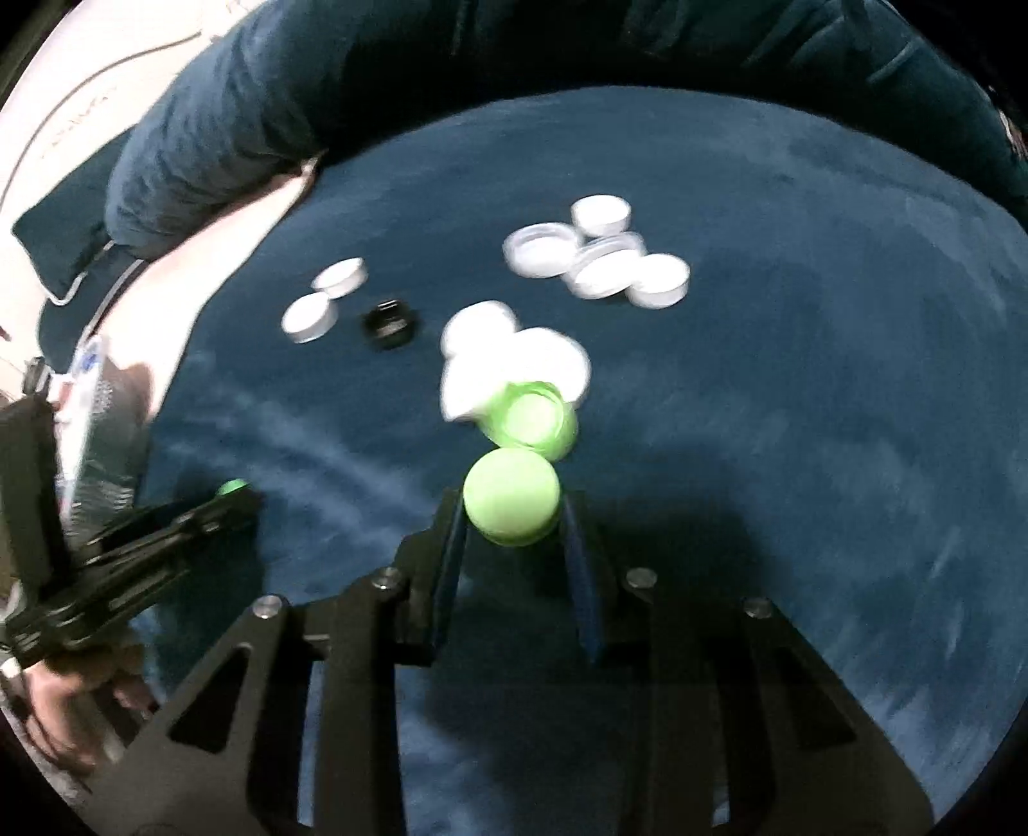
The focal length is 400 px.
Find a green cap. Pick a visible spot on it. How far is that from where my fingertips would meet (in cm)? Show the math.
Where the fingertips would meet: at (516, 528), depth: about 12.9 cm
Green cap: at (512, 489), depth: about 12.0 cm
Ahead = object depth - fingertip depth = 12.0 - 12.9 = -0.9 cm
Right of the fingertips: about -0.1 cm
Down from the fingertips: about -1.5 cm
Total distance = sqrt(ahead^2 + right^2 + down^2) = sqrt((-0.9)^2 + (-0.1)^2 + (-1.5)^2) = 1.8 cm
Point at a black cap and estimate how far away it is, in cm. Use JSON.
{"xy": [390, 323], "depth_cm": 20.7}
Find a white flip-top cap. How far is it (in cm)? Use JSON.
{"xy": [312, 314], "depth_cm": 22.9}
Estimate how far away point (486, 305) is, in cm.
18.8
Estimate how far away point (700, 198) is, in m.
0.233
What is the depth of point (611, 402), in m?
0.171
